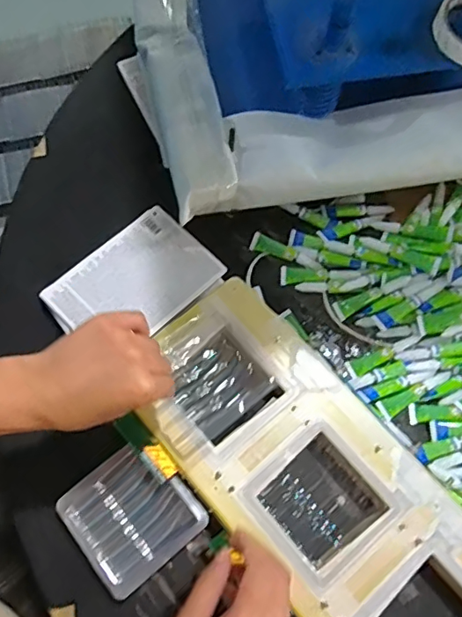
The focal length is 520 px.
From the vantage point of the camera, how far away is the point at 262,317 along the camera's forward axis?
53.6cm

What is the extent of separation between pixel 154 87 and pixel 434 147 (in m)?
0.307

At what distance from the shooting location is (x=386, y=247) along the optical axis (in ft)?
1.886

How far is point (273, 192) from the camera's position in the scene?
549mm

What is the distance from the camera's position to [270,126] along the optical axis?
1.763 ft

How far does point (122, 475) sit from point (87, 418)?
0.516 feet

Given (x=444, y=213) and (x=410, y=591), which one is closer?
(x=410, y=591)

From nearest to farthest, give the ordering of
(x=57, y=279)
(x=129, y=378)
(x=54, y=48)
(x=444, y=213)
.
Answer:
(x=129, y=378), (x=57, y=279), (x=444, y=213), (x=54, y=48)

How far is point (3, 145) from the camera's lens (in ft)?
2.511

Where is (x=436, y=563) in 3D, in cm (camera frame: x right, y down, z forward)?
(18.0, 22.7, 48.2)

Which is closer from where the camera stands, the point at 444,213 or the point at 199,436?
the point at 199,436

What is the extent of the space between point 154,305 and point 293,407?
0.174 m

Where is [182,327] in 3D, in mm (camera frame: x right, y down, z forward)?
(-46, 18, 487)

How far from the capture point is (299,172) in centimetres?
54.6

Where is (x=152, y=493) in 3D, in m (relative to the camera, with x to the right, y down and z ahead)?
(-0.075, 0.174, 0.489)

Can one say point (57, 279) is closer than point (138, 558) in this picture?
No

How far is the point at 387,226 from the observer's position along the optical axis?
0.602 metres

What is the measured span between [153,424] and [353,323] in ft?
0.777

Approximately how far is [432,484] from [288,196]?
309 millimetres

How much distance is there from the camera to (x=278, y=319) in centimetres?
53.8

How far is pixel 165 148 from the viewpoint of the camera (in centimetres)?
56.3

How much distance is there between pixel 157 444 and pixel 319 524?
0.526 feet

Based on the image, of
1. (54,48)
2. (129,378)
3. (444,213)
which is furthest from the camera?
(54,48)
